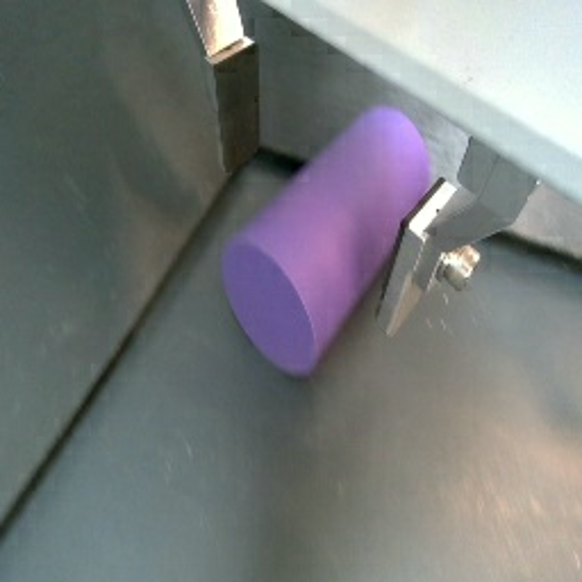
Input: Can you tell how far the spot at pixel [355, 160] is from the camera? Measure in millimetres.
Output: 154 millimetres
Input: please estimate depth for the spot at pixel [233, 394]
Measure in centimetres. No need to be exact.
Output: 15 centimetres
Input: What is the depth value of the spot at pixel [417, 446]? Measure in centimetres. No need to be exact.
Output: 14 centimetres
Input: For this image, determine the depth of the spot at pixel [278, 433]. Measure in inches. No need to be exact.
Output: 6 inches
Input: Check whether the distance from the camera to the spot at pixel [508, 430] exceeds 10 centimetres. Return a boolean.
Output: True
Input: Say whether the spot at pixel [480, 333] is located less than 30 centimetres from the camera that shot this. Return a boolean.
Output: True
